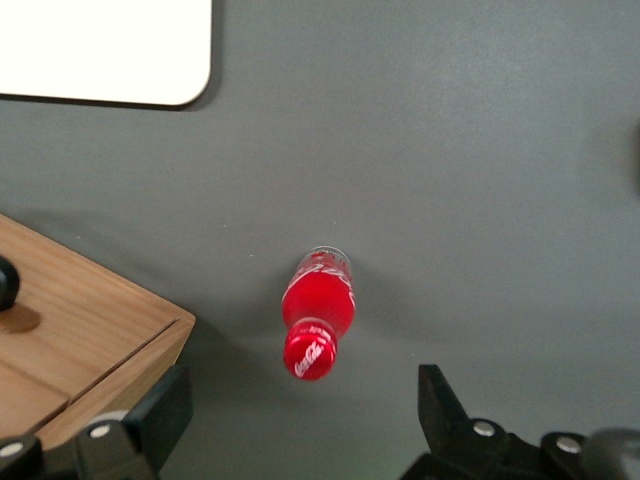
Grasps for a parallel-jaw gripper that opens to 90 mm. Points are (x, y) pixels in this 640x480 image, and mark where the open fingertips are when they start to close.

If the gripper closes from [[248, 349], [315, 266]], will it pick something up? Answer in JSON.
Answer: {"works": false, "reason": "slips"}

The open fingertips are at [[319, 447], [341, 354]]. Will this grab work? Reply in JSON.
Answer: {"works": false, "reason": "finger_hits_object"}

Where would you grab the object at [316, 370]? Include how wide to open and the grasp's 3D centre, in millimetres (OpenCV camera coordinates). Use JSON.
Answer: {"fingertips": [[270, 328], [354, 339]], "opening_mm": 50, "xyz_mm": [-7, 55, 226]}

